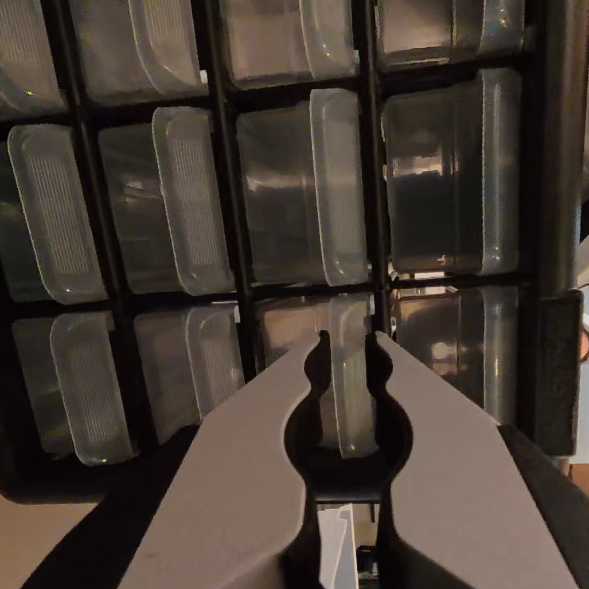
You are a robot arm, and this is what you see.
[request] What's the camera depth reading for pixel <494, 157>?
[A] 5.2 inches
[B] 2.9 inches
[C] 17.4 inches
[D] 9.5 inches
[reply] A
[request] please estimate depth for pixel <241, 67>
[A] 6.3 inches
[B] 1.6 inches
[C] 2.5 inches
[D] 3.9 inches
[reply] A
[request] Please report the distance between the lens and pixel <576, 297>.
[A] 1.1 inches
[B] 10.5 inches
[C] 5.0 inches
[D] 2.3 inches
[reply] C
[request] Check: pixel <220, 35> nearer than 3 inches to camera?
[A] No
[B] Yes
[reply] A
